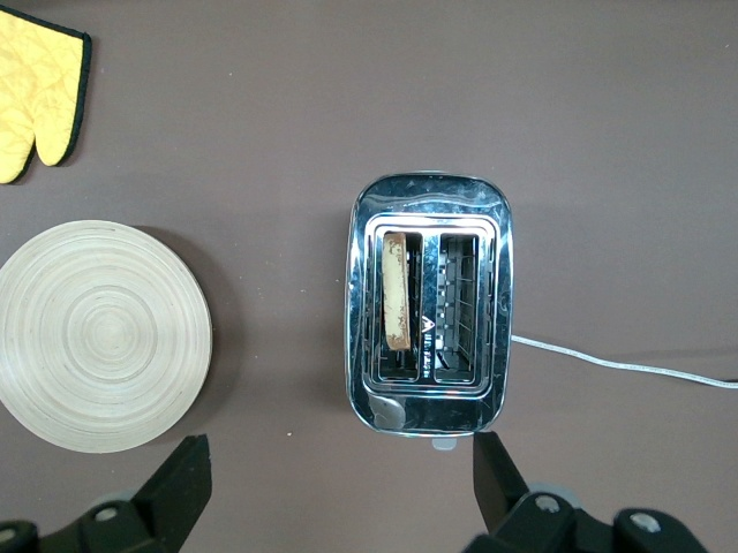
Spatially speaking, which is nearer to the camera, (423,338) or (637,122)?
(423,338)

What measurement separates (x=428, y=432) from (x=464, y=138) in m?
0.37

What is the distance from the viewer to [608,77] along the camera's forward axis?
22.56 inches

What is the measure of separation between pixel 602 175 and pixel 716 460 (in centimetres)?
40.5

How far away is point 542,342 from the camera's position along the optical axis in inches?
23.08

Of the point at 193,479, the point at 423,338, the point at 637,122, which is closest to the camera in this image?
the point at 193,479

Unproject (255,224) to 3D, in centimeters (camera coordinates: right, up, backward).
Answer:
(-15.6, 7.3, -60.0)

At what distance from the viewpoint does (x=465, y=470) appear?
59.8cm

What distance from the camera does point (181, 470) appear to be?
0.414ft

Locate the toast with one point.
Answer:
(394, 307)

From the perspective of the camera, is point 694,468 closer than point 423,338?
No

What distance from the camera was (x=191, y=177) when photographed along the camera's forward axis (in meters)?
0.60

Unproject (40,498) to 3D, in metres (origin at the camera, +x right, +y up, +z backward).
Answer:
(-0.468, -0.312, -0.627)

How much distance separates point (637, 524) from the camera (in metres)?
0.10

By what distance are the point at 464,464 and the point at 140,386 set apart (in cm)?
44.6

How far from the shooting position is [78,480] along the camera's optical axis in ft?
2.05

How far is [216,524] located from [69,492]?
215 mm

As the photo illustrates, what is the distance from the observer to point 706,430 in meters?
0.58
